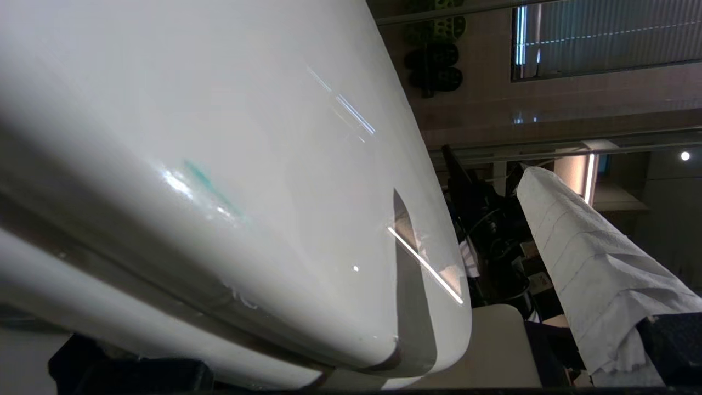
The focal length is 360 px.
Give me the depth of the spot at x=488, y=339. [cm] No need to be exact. 30
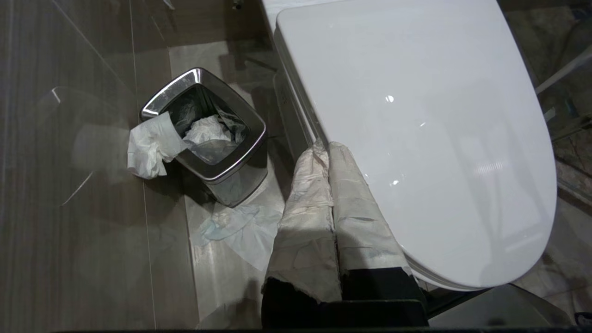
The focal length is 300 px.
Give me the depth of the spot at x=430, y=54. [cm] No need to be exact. 48
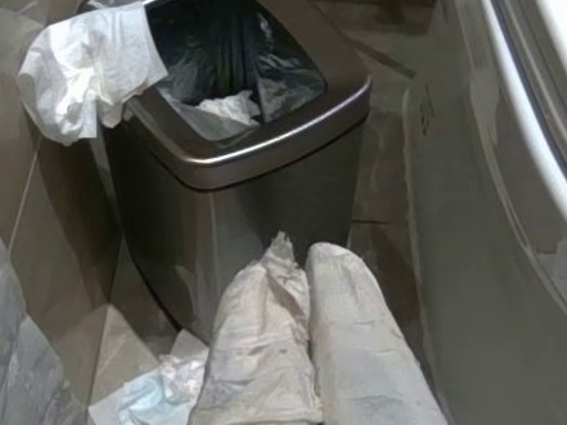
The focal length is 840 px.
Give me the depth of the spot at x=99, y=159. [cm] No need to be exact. 82
